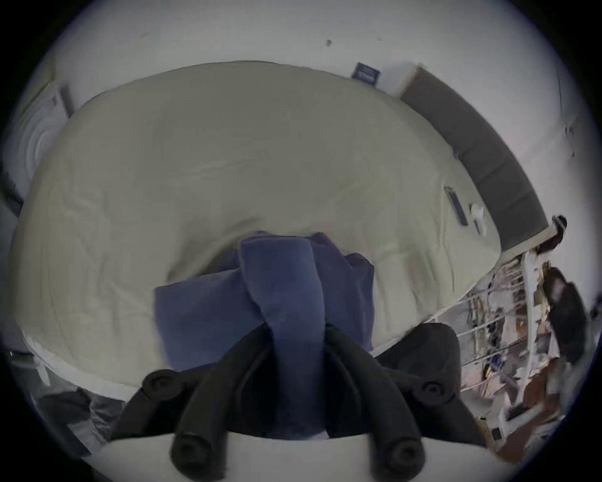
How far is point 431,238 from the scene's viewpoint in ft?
1.085

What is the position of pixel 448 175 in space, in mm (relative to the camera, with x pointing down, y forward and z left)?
(-245, 483, -545)

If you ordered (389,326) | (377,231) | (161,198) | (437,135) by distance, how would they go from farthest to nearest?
(437,135) > (377,231) > (389,326) > (161,198)

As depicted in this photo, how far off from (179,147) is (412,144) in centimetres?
67.9

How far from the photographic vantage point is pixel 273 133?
1.023 feet

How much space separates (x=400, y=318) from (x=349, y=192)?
23.7 cm

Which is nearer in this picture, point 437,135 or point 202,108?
point 202,108

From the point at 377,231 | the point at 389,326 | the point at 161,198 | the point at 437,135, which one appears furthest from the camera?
the point at 437,135

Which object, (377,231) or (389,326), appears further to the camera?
(377,231)

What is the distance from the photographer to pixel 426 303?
0.272 m

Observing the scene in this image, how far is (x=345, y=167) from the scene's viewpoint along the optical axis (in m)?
0.326

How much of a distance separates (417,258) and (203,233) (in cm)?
36.7

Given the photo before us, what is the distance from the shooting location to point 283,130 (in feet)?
1.064

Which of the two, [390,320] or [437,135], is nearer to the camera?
[390,320]

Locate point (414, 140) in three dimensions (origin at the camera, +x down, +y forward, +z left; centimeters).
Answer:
(-38.0, 50.9, -42.5)

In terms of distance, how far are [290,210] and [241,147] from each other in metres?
0.153

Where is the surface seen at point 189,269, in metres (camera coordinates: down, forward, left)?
(0.033, 0.187, 0.135)

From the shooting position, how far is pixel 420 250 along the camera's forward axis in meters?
0.308

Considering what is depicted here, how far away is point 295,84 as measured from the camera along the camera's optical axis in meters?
0.464

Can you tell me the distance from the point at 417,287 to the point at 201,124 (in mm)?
536

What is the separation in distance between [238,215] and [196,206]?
0.208ft

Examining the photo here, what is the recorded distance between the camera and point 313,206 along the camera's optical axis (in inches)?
10.57

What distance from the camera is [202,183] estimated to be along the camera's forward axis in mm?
233
